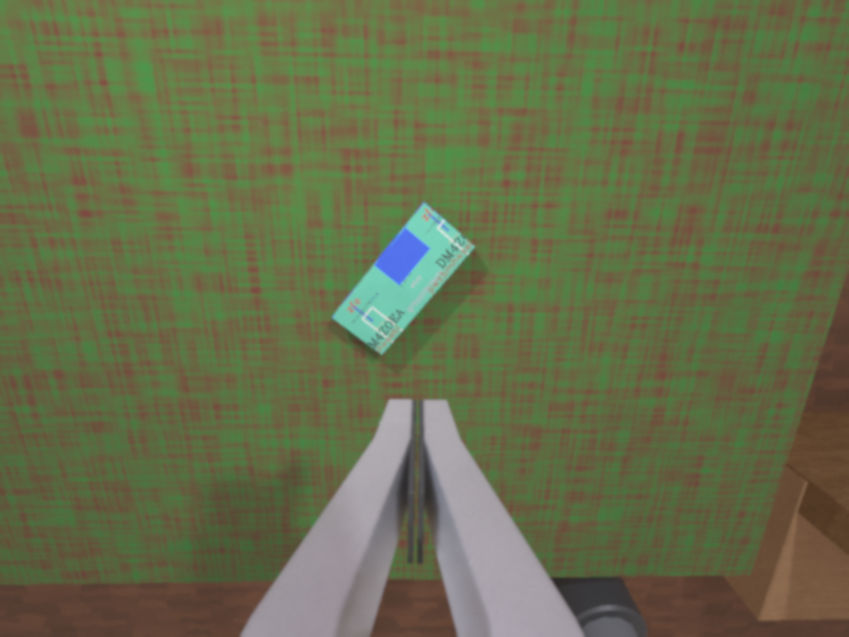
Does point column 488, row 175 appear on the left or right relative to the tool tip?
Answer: right
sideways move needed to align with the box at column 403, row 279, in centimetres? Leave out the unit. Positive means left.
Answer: 1.2
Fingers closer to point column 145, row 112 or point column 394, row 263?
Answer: point column 394, row 263
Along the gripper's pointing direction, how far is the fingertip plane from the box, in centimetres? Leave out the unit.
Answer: 21.4
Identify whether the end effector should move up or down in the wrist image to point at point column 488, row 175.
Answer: up
